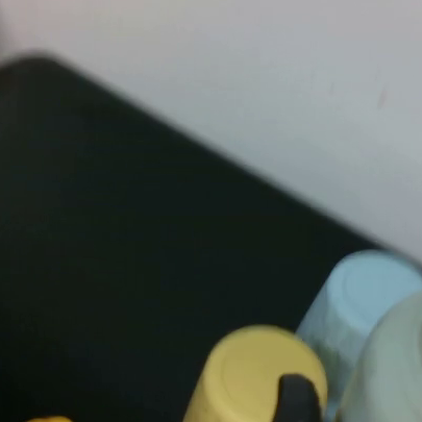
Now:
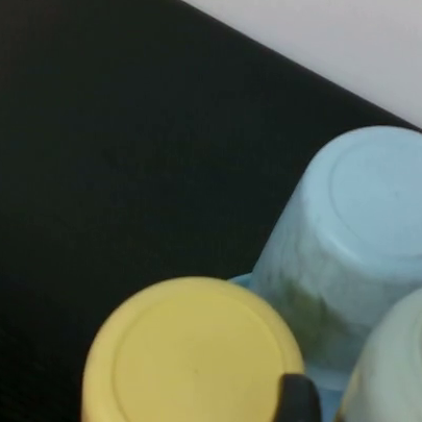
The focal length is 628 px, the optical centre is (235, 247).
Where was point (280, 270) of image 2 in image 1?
[312, 334]
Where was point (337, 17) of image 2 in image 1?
[355, 175]
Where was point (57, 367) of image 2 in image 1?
[143, 408]
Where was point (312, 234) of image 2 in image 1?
[332, 310]
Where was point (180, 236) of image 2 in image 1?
[234, 322]
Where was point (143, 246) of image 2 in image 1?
[206, 328]
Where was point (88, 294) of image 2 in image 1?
[165, 358]
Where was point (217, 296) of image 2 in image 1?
[275, 339]
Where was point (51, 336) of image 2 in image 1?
[139, 385]
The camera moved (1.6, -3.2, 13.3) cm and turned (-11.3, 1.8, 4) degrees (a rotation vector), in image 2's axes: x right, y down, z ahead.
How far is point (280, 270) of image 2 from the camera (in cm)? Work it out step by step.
In image 1: (312, 334)
Lens distortion: small
Without the rotation = (312, 334) rotated by (11.3, -1.8, -4) degrees = (293, 205)
Shift in y = 205 - 270 = -65 px
Pixels from centre = 205 - 247 = -42 px
Depth = (focal length × move down - pixels from centre × move ahead) / shift = (628 × (-3.2) - (-42) × 13.3) / (-65) = (-2009.6 - (-558.6)) / (-65) = -1451 / (-65) = 22.3 cm
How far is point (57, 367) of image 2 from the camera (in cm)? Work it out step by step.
In image 1: (143, 408)
Lens distortion: small
Without the rotation = (143, 408) rotated by (11.3, -1.8, -4) degrees = (133, 288)
Shift in y = 288 - 367 = -79 px
Pixels from centre = 288 - 247 = 41 px
Depth = (focal length × move down - pixels from centre × move ahead) / shift = (628 × (-3.2) - 41 × 13.3) / (-79) = (-2009.6 - 545.3) / (-79) = -2554.9 / (-79) = 32.3 cm
